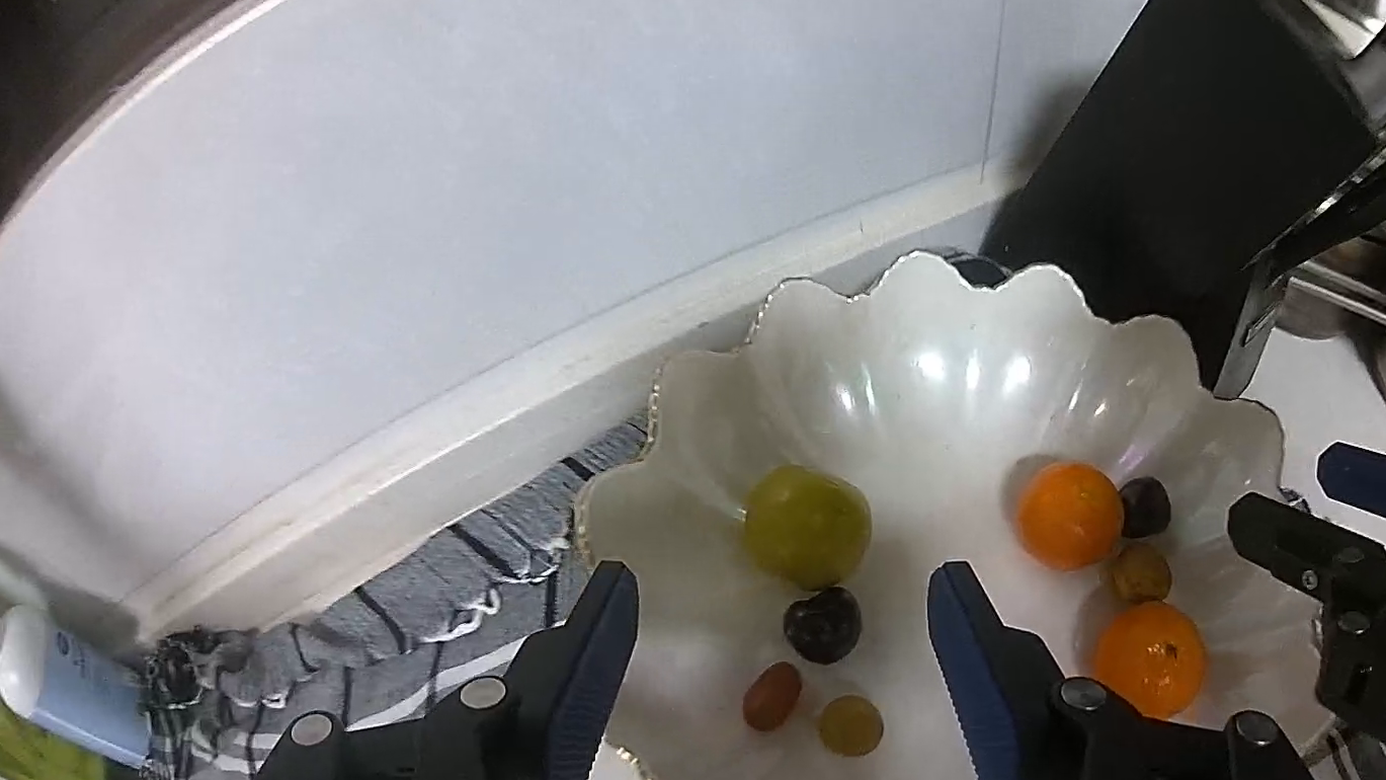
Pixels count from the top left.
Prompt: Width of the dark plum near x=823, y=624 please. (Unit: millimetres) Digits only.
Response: 28

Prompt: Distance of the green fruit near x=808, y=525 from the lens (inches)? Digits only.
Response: 8.6

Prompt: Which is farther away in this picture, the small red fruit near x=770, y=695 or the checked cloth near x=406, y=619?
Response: checked cloth

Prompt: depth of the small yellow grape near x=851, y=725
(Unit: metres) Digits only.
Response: 0.196

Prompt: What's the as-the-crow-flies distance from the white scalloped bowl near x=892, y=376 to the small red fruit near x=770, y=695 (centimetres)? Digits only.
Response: 14.7

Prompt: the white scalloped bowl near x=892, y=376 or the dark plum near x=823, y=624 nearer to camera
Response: dark plum

